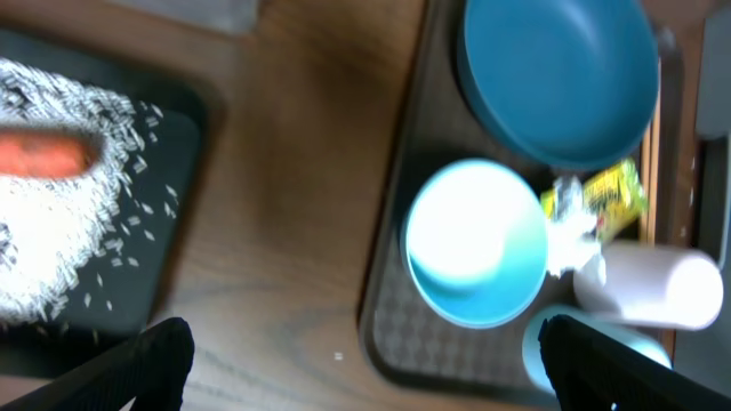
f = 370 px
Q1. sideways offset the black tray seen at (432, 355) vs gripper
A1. right 0.053 meters

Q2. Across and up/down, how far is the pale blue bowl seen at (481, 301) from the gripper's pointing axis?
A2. right 0.090 meters / down 0.126 meters

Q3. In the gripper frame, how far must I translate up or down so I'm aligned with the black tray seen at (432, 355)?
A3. down 0.171 meters

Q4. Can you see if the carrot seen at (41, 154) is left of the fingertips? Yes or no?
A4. yes

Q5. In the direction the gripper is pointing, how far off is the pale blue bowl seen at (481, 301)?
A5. 0.161 meters

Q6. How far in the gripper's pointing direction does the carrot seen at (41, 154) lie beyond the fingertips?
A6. 0.135 meters

